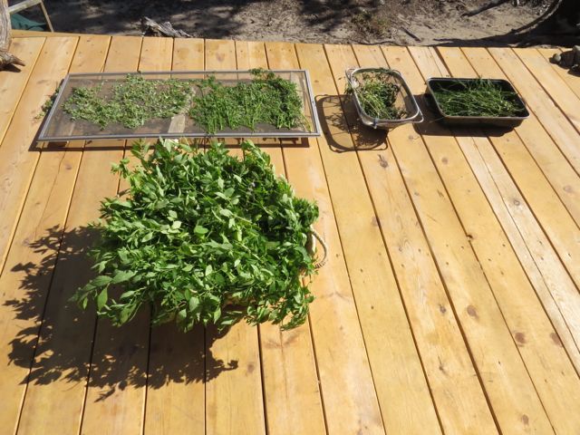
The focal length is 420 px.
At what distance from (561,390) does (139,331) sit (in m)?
1.48

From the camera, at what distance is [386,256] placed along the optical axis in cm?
176

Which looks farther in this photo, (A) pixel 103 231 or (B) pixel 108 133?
(B) pixel 108 133

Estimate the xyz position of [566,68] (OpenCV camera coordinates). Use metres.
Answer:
(1.86, -1.00, 2.85)

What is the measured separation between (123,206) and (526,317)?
4.98ft

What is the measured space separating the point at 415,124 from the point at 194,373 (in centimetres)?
172

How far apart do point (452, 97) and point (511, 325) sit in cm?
131

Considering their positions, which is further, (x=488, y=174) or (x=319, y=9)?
(x=319, y=9)

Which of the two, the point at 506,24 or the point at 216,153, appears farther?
the point at 506,24

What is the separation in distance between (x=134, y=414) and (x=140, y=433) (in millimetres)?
59

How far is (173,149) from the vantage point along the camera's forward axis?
1547 millimetres

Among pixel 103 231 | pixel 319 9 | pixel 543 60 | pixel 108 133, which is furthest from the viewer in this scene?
pixel 319 9

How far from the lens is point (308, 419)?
134 cm

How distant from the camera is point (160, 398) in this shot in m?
1.34

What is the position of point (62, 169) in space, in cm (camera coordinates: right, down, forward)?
(-104, -22, 194)

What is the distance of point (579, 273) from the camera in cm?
179

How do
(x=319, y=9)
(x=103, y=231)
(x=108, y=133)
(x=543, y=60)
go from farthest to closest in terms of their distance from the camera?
(x=319, y=9)
(x=543, y=60)
(x=108, y=133)
(x=103, y=231)

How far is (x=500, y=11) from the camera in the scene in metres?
5.23

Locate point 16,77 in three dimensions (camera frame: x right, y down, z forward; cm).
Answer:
(-152, -78, 236)

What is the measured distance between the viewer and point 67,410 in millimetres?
1296

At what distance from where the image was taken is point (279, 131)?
213cm

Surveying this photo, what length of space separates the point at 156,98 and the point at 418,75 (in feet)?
5.20

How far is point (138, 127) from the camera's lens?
6.86ft
